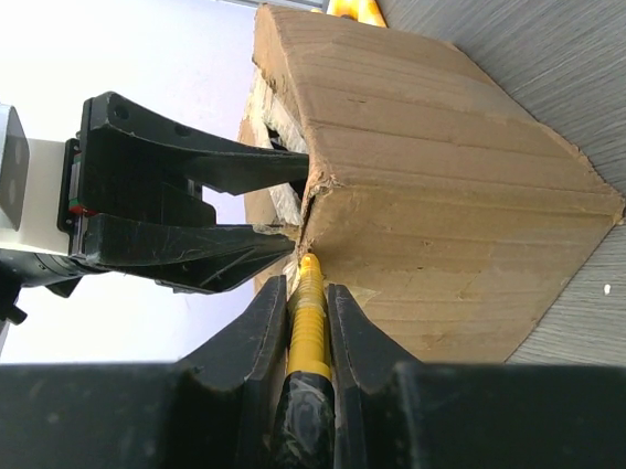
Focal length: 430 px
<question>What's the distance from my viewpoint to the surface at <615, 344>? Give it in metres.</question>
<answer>0.225 metres.</answer>
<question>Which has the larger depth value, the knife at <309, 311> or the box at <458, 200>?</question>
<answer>The box.</answer>
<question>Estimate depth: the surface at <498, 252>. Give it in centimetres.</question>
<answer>21.7 centimetres.</answer>
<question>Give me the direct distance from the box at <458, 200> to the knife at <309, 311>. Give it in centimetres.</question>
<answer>10.1 centimetres.</answer>
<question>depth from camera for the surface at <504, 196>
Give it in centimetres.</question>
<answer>19.5 centimetres.</answer>
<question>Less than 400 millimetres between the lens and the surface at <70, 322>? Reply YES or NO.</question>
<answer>NO.</answer>
